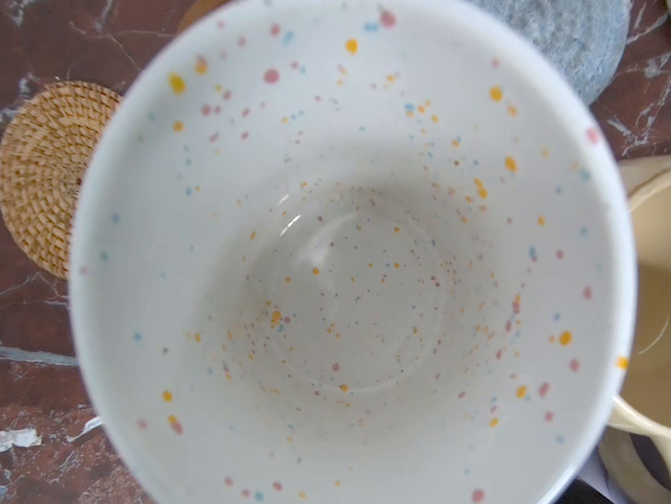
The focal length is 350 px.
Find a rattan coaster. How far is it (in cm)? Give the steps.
Position in the image: (54, 130)
Edge pixels: (22, 250), (71, 82)
Size in pixels = √((71 − 22)² + (250 − 82)²) = 175 px
Real size ≈ 9.7 cm
Distance from the camera = focal length × real size / size in pixels = 350 × 9.7 / 175 = 19.4 cm
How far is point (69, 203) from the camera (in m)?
0.21
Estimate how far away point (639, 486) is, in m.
0.15
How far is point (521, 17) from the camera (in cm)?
18.6
